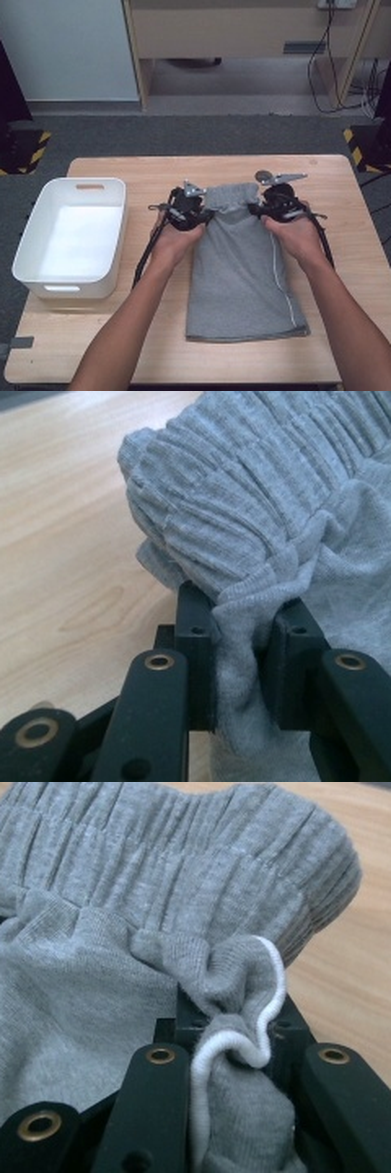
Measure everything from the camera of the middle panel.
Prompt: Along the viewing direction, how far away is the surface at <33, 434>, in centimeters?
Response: 25

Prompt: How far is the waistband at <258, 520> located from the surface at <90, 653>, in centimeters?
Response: 11

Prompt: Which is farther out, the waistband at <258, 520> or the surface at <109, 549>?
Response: surface at <109, 549>

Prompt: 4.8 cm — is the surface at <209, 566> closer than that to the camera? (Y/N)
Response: N.

